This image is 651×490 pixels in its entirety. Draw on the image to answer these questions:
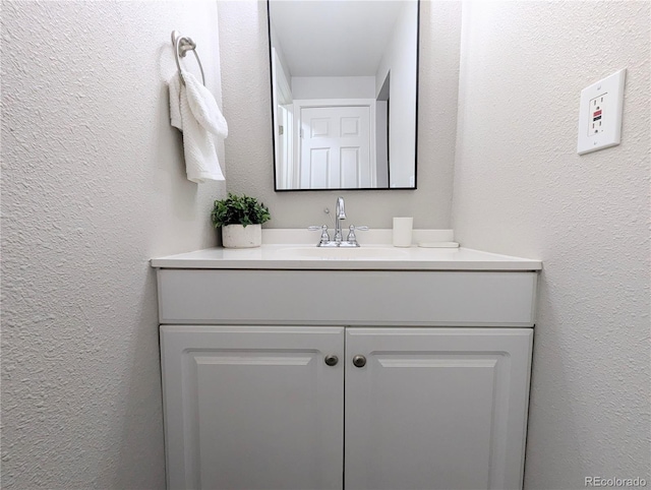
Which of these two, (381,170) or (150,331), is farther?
(381,170)

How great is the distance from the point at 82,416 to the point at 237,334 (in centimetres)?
31

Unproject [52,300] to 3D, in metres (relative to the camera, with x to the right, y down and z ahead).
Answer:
(-0.44, 0.09, 0.44)

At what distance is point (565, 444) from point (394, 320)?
45cm

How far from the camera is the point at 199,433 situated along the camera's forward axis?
0.73 meters

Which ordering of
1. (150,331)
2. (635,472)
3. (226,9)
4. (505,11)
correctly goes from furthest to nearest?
1. (226,9)
2. (505,11)
3. (150,331)
4. (635,472)

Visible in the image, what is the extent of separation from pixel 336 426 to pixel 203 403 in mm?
356

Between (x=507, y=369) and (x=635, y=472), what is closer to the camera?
(x=635, y=472)

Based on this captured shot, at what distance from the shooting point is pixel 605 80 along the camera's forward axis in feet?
1.60

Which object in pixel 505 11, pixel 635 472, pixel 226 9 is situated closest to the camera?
pixel 635 472

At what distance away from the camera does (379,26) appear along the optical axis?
44.1 inches

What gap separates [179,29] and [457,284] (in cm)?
109

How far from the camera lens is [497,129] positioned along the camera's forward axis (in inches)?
32.9

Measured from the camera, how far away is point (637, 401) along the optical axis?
0.46 meters

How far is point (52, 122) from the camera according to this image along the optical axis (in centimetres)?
43

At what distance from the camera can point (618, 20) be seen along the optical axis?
471 millimetres

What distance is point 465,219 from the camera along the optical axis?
3.47 feet

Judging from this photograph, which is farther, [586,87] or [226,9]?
[226,9]

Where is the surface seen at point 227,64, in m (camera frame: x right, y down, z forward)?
(-0.42, -0.77, 1.15)

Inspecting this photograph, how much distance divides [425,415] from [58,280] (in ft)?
2.78

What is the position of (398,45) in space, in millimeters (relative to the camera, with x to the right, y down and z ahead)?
(303, -834, 1130)

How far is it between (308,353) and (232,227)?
557 millimetres

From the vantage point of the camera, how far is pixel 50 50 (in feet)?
1.40
